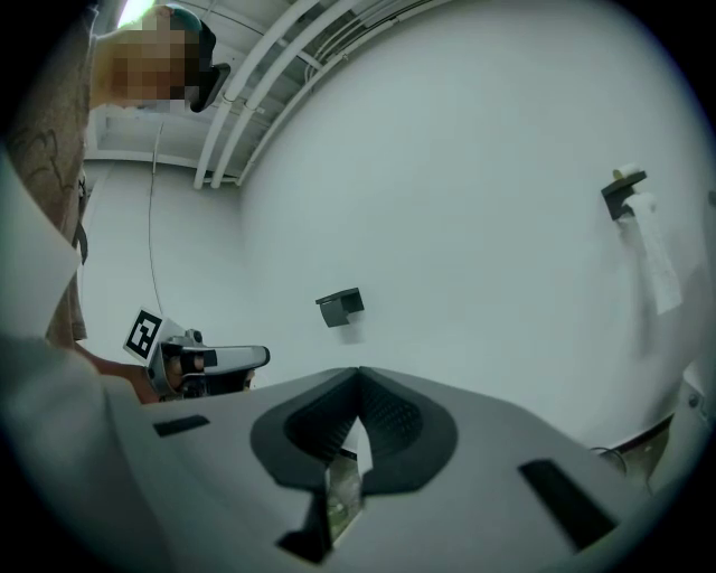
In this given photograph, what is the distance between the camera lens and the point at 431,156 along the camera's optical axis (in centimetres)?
48.5

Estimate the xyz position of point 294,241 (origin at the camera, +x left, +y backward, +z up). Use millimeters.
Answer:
(367, -940, 249)

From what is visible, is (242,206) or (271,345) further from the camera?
(242,206)

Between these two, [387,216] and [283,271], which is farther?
[283,271]

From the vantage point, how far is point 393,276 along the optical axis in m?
0.613

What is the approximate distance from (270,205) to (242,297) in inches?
32.91

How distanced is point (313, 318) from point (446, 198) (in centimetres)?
81.1

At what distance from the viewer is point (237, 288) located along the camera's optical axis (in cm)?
133.4

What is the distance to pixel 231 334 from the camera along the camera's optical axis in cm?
117.9

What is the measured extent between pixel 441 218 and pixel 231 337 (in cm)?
161.6

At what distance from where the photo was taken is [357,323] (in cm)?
72.4

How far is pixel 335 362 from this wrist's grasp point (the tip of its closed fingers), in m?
0.803

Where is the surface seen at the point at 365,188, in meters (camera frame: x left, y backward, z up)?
(-0.032, -0.651, 0.398)

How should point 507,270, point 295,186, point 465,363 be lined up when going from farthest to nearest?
point 295,186
point 465,363
point 507,270

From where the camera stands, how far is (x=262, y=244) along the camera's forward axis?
1.198 meters

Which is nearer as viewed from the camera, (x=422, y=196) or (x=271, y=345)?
(x=422, y=196)

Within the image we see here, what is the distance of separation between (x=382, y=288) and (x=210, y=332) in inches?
54.04

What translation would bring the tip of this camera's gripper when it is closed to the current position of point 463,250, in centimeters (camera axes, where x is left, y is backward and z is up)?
(-33.5, -36.1, 15.7)

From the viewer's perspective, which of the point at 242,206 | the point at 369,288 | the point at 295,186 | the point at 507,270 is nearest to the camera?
the point at 507,270

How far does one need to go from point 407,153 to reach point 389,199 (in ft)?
0.643

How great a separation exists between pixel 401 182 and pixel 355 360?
2.542 ft

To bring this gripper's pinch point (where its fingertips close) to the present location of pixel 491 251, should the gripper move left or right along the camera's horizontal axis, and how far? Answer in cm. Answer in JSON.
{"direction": "right", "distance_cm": 40.4}

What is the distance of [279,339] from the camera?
3.720 ft

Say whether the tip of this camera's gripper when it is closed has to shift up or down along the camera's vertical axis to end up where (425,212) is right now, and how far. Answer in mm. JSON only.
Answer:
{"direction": "up", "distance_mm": 296}

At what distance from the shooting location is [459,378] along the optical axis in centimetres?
48.6

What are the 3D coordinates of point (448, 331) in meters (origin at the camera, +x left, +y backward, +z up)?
(-0.299, -0.509, -0.159)

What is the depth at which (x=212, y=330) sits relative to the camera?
1072 mm
